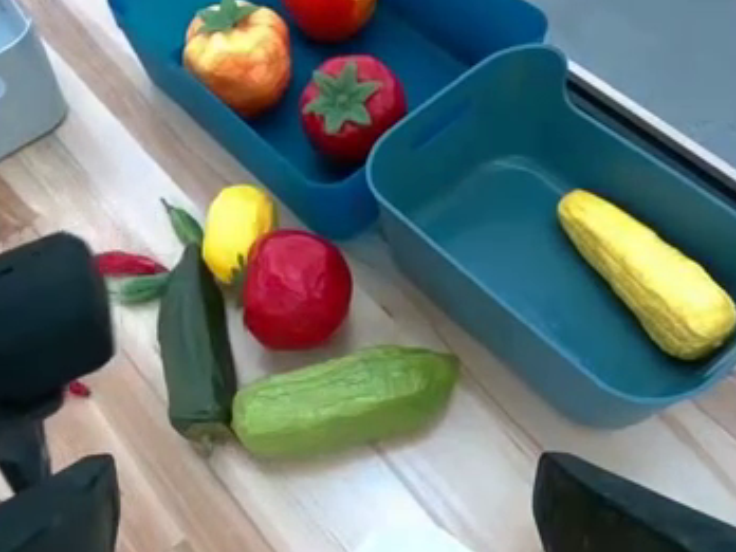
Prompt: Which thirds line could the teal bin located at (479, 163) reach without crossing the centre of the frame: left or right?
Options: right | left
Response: right

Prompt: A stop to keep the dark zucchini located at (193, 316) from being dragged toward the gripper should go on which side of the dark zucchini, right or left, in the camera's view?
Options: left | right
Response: right

